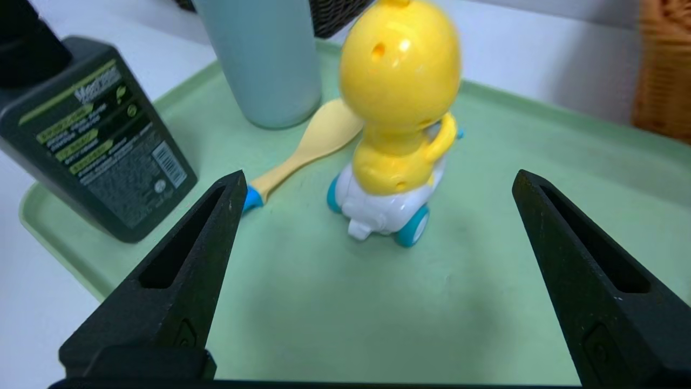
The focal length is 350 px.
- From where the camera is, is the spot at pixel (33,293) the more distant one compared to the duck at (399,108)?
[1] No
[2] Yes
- 2
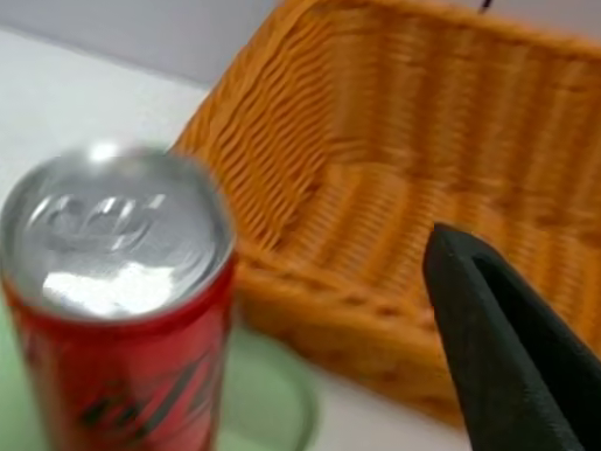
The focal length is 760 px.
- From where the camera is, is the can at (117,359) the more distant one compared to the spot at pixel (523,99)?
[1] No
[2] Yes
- 1
